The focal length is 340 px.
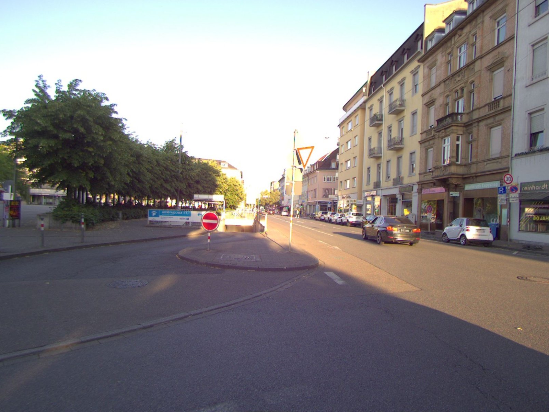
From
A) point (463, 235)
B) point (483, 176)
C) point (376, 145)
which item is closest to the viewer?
point (463, 235)

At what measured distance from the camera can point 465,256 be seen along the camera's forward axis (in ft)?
38.9

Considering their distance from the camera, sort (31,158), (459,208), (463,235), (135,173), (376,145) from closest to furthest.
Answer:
1. (31,158)
2. (463,235)
3. (459,208)
4. (135,173)
5. (376,145)

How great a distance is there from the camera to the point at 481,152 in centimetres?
2436

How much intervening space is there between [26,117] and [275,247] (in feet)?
43.2

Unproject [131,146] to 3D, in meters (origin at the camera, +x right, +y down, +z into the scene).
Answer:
(-11.21, -4.51, 26.28)

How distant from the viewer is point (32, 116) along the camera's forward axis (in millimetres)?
14314

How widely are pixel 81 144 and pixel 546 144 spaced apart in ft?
80.6

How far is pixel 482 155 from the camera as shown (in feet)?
79.7

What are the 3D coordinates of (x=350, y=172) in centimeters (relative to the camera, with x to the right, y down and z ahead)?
(1213, -515, 5440)

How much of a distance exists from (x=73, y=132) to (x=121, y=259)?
944cm

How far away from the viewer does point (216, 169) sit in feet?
169

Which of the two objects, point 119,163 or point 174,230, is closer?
point 174,230

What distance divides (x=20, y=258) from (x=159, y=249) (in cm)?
377

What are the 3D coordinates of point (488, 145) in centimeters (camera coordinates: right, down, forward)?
(1493, -408, 2409)

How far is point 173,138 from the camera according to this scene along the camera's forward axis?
130 feet

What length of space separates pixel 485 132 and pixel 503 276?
19.6m

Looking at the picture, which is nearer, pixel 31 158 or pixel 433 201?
pixel 31 158

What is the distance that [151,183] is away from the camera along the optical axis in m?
33.0

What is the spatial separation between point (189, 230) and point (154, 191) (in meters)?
18.2

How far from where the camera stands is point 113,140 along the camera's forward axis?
1921cm

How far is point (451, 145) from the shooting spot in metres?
26.4
